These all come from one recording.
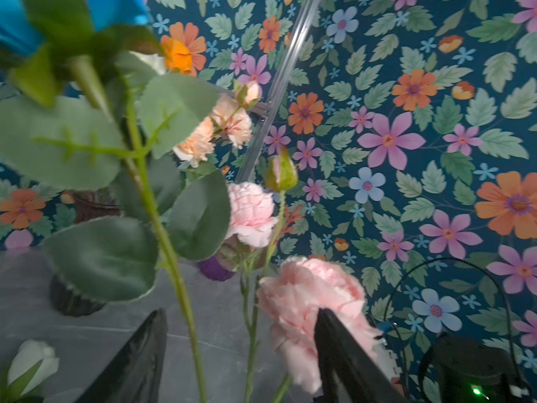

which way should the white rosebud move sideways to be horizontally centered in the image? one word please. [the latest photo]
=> right
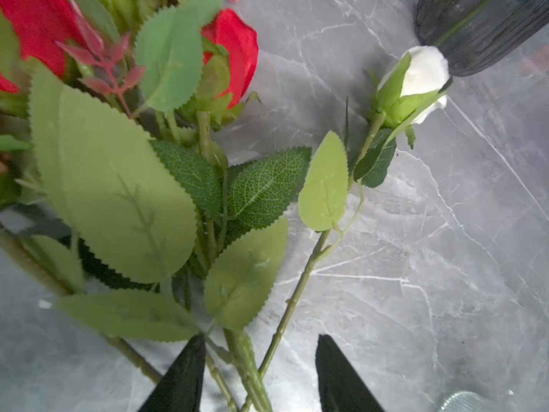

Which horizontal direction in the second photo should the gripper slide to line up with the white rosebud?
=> right
